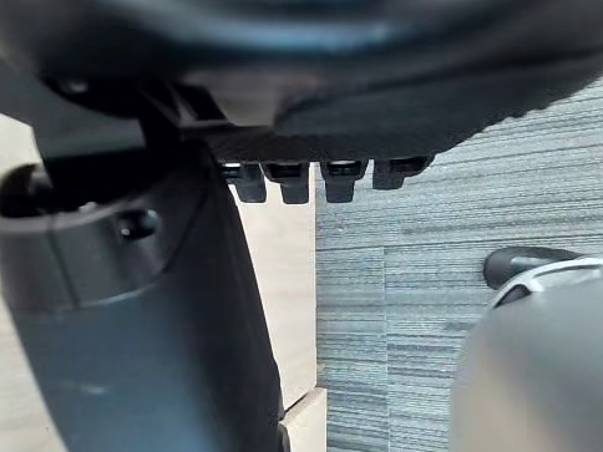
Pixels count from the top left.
**Question:** Along the viewing direction, how far away is the spot at pixel x=556, y=151 (inches)? Number only.
**Answer:** 21

**Question:** How far does the camera sit from the spot at pixel x=416, y=417 (inches)? Number only.
**Answer:** 22

**Question:** How far does the spot at pixel x=474, y=152 lie from the point of view of this shot (inches)? Number only.
**Answer:** 22

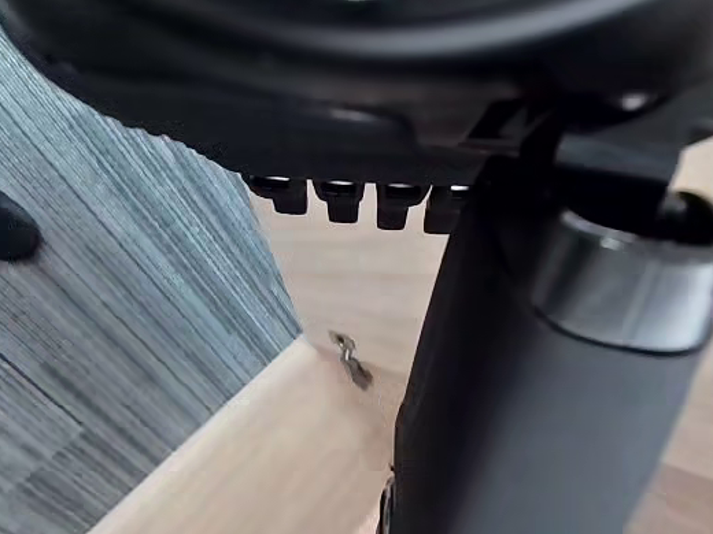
**Question:** Along the viewing direction, how far away is the spot at pixel x=517, y=407 (inches)? Number only.
**Answer:** 2

**Question:** How far does the camera sit from the spot at pixel x=50, y=474 (inches)? Number only.
**Answer:** 21

**Question:** How far does the spot at pixel x=69, y=427 lie from the point of view of this shot (inches)? Number only.
**Answer:** 22

